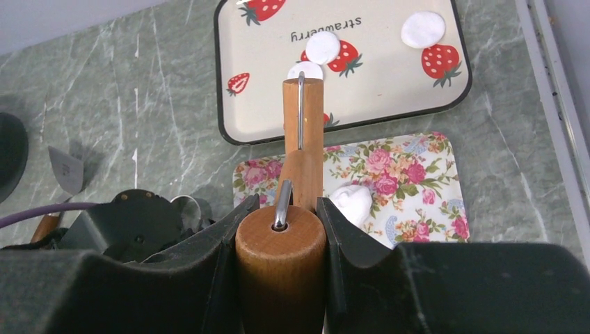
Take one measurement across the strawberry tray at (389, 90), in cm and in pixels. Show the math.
Actual size: about 36.4 cm
Opposite edges: (216, 73), (469, 62)
Size in pixels = sqrt((469 - 216)^2 + (73 - 62)^2) = 253 px
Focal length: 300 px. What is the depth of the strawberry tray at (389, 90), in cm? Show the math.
Depth = focal length * actual size / size in pixels = 300 * 36.4 / 253 = 43.2 cm
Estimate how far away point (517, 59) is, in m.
0.383
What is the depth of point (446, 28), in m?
0.405
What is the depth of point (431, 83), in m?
0.402
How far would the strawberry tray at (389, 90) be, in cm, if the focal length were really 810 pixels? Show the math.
Depth = focal length * actual size / size in pixels = 810 * 36.4 / 253 = 116.5 cm
